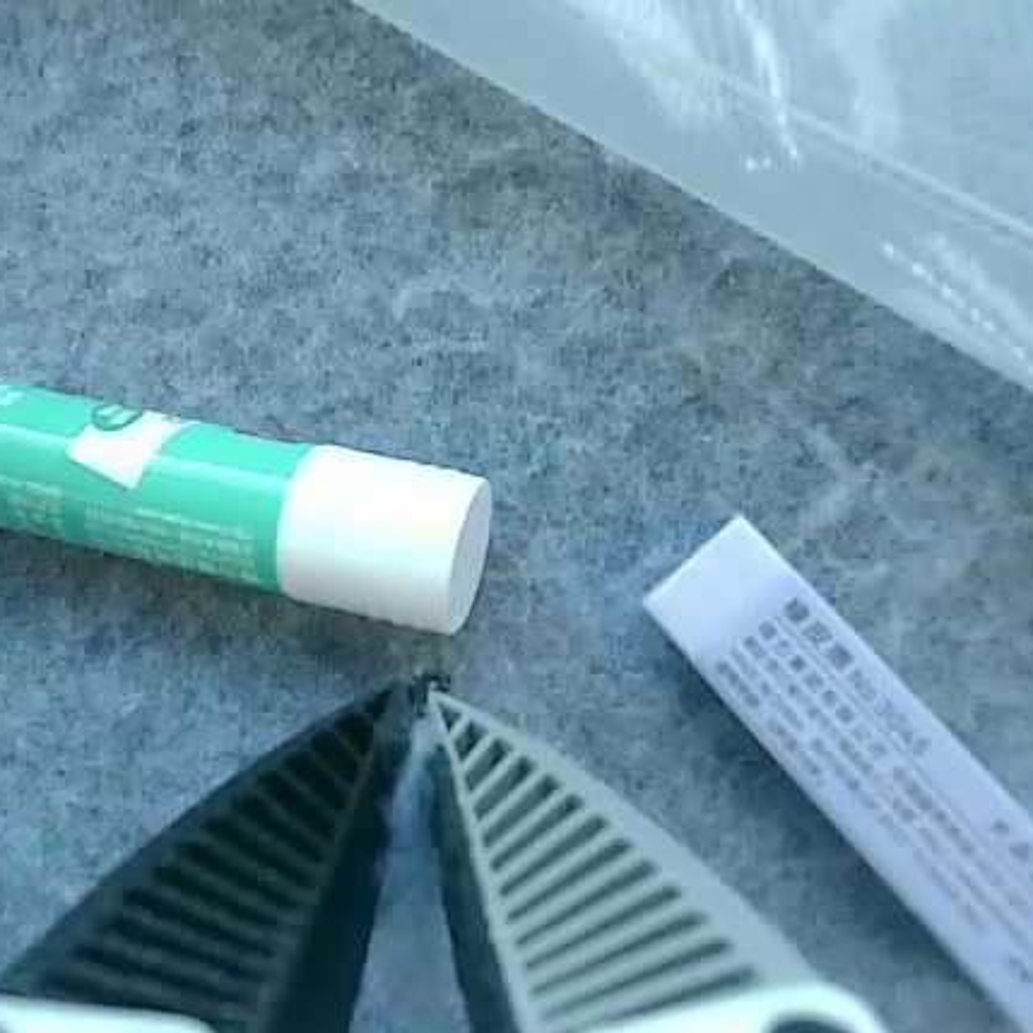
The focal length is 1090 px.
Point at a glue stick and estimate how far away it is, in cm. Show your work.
Location: (174, 494)
Endpoints: (159, 565), (193, 420)
Span in the image = sqrt((193 - 159)^2 + (565 - 420)^2) = 149 px
True span ≈ 2.0 cm
Distance = focal length * true span / span in the image = 1090 * 2.0 / 149 = 14.6 cm
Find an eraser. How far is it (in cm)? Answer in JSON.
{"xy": [896, 769], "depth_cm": 12.5}
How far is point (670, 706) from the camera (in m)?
0.143
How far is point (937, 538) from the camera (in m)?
0.138
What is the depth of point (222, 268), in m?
0.160
